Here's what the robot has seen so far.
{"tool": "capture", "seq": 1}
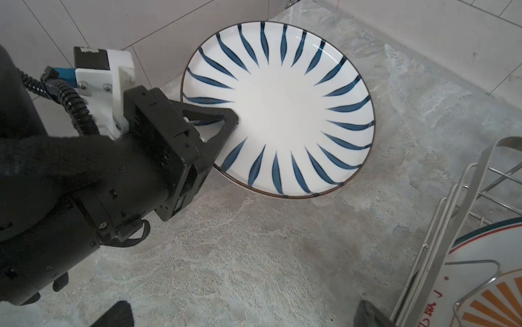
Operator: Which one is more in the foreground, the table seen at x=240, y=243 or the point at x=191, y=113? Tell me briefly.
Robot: It looks like the point at x=191, y=113 is nearer.
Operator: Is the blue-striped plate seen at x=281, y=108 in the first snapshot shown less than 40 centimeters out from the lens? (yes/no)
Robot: yes
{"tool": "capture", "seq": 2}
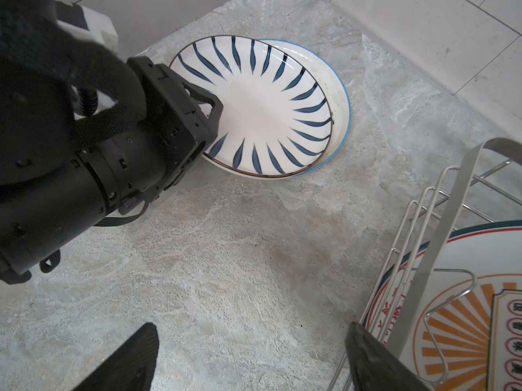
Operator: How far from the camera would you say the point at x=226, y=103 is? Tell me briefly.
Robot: 29 centimeters or so.
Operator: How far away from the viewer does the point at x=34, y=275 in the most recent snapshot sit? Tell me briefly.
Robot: Somewhere near 21 centimeters.
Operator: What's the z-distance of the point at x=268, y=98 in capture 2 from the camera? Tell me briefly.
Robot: The depth is 30 centimeters.
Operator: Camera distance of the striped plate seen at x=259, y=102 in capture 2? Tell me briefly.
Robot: I'd estimate 30 centimeters.
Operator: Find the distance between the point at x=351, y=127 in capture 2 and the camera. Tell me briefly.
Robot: It's roughly 32 centimeters from the lens.
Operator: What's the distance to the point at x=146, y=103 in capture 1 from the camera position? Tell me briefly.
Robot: 16 centimeters from the camera.
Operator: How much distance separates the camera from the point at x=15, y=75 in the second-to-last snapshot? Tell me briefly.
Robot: 9 centimeters or so.
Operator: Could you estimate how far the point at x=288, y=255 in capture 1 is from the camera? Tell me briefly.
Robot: The camera is 28 centimeters from the point at x=288, y=255 in capture 1.
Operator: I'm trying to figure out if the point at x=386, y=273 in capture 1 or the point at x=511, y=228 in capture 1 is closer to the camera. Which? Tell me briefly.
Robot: Looks like the point at x=511, y=228 in capture 1.
